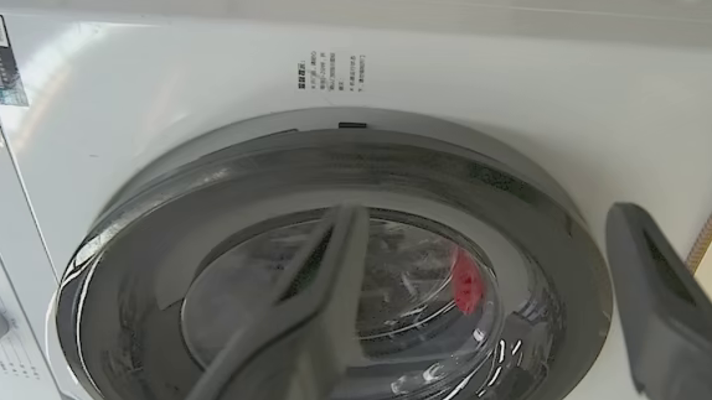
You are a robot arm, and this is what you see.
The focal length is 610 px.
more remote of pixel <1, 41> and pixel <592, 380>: Pixel <592, 380>.
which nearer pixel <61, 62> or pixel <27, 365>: Pixel <61, 62>.
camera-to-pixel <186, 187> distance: 45 centimetres.
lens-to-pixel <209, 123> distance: 47 centimetres.
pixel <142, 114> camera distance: 47 centimetres.
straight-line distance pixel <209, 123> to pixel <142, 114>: 5 centimetres.
